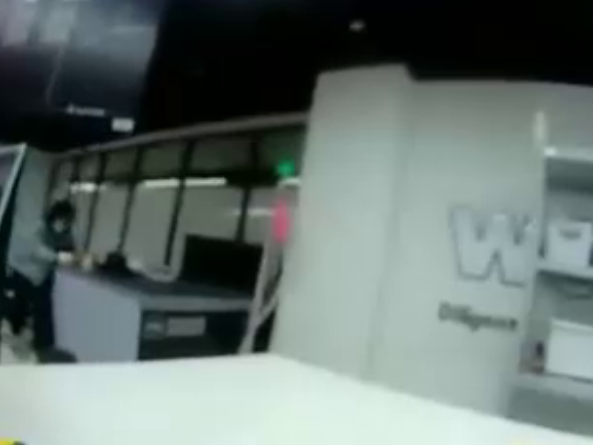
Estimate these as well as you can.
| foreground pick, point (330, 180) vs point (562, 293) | point (562, 293) |
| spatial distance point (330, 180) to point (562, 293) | 176 centimeters |
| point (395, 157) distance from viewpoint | 276 centimeters |
